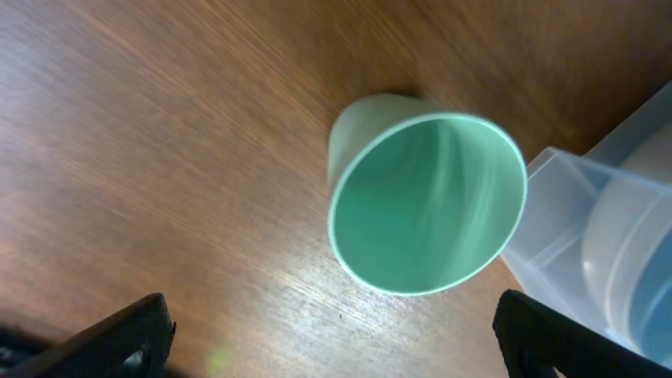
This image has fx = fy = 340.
> Which way must you shift to be aligned with the green cup at (427,176): left or right?
(A) left
(B) right
B
> What is the projected distance from the fingertips to the green cup at (427,176) along the approach direction?
(A) 15.7 centimetres
(B) 23.0 centimetres
(C) 10.7 centimetres
C
